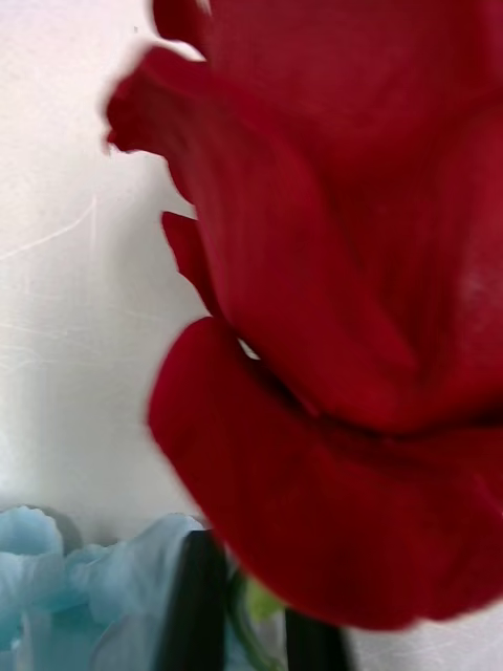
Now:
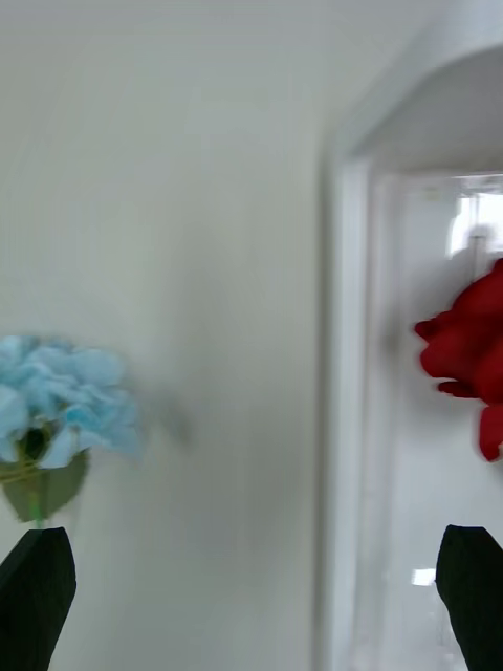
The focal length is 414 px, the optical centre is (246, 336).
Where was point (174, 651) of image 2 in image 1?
out of view
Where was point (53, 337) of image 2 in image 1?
out of view
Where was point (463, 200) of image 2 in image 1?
out of view
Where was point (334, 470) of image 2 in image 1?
out of view
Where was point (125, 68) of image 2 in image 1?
out of view
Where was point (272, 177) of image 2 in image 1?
out of view
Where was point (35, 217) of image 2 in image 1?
out of view
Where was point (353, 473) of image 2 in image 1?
out of view
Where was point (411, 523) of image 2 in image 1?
out of view
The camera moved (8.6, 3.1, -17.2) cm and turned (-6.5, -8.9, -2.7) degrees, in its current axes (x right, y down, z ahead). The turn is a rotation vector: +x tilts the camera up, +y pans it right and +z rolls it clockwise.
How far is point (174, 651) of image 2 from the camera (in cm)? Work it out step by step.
Match in image 1: out of view, so can't triangulate
Depth ≈ 31.8 cm
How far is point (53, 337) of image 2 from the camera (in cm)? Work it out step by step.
Match in image 1: out of view, so can't triangulate
Depth ≈ 29.1 cm
